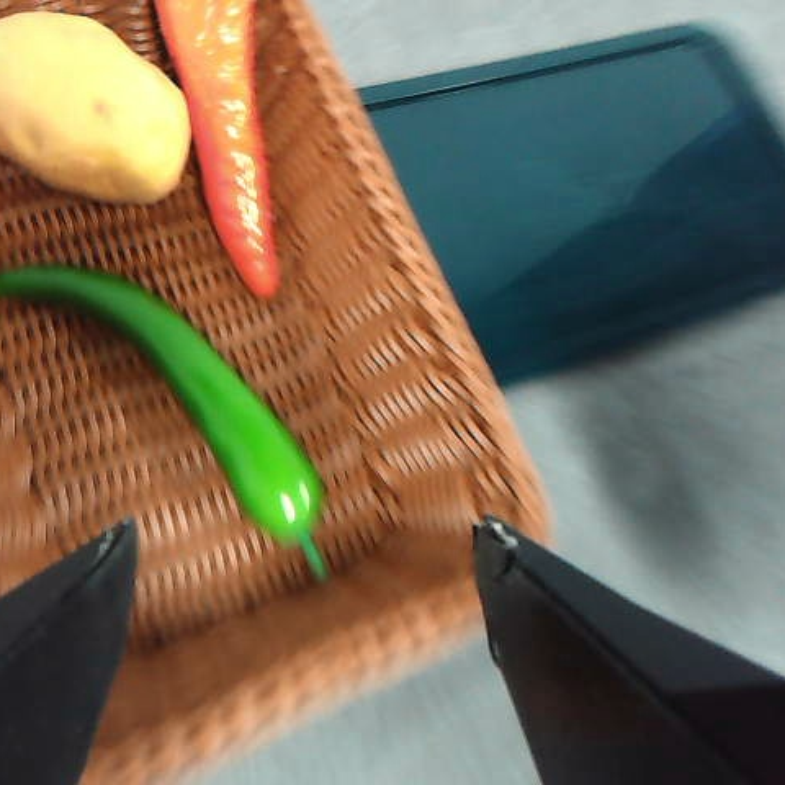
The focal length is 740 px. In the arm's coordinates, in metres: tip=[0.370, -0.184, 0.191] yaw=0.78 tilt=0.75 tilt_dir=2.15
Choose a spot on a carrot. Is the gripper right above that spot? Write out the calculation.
Carrot: pixel (231, 149)
Spot straight below the gripper: (235, 616)
Error right in the picture ≈ -0.009 m
Error up in the picture ≈ 0.179 m
Picture right, in the arm's axes = (cos(yaw), sin(yaw)) = (cos(0.78), sin(0.78)) = (0.711, 0.703)
Picture up, in the arm's axes = (-sin(yaw), cos(yaw)) = (-0.703, 0.711)
Move = error right * picture right + error up * picture up = -0.009 * (0.711, 0.703) + 0.179 * (-0.703, 0.711) = (-0.132, 0.121) m
New position = tip + move = (0.370, -0.184) + (-0.132, 0.121) = (0.238, -0.063) m
Distance to move = sqrt((-0.132)^2 + 0.121^2) = 0.179 m
Lined up (within 0.02 m)? 0.179 >= 0.02, so no
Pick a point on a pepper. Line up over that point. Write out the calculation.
Pepper: pixel (190, 386)
Spot straight below the gripper: (235, 616)
Error right in the picture ≈ -0.020 m
Error up in the picture ≈ 0.081 m
Picture right, in the arm's axes = (cos(yaw), sin(yaw)) = (cos(0.78), sin(0.78)) = (0.711, 0.703)
Picture up, in the arm's axes = (-sin(yaw), cos(yaw)) = (-0.703, 0.711)
Move = error right * picture right + error up * picture up = -0.020 * (0.711, 0.703) + 0.081 * (-0.703, 0.711) = (-0.071, 0.044) m
New position = tip + move = (0.370, -0.184) + (-0.071, 0.044) = (0.299, -0.140) m
Distance to move = sqrt((-0.071)^2 + 0.044^2) = 0.084 m
Lined up already (within 0.02 m)? 0.084 >= 0.02, so no
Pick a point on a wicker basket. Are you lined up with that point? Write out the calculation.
Wicker basket: pixel (427, 411)
Spot straight below the gripper: (235, 616)
Error right in the picture ≈ 0.070 m
Error up in the picture ≈ 0.073 m
Picture right, in the arm's axes = (cos(yaw), sin(yaw)) = (cos(0.78), sin(0.78)) = (0.711, 0.703)
Picture up, in the arm's axes = (-sin(yaw), cos(yaw)) = (-0.703, 0.711)
Move = error right * picture right + error up * picture up = 0.070 * (0.711, 0.703) + 0.073 * (-0.703, 0.711) = (-0.002, 0.101) m
New position = tip + move = (0.370, -0.184) + (-0.002, 0.101) = (0.368, -0.083) m
Distance to move = sqrt((-0.002)^2 + 0.101^2) = 0.101 m
Lined up (within 0.02 m)? 0.101 >= 0.02, so no
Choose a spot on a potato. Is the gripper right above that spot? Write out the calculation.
Potato: pixel (71, 105)
Spot straight below the gripper: (235, 616)
Error right in the picture ≈ -0.069 m
Error up in the picture ≈ 0.175 m
Picture right, in the arm's axes = (cos(yaw), sin(yaw)) = (cos(0.78), sin(0.78)) = (0.711, 0.703)
Picture up, in the arm's axes = (-sin(yaw), cos(yaw)) = (-0.703, 0.711)
Move = error right * picture right + error up * picture up = -0.069 * (0.711, 0.703) + 0.175 * (-0.703, 0.711) = (-0.172, 0.076) m
New position = tip + move = (0.370, -0.184) + (-0.172, 0.076) = (0.198, -0.108) m
Distance to move = sqrt((-0.172)^2 + 0.076^2) = 0.188 m
Lined up (within 0.02 m)? 0.188 >= 0.02, so no
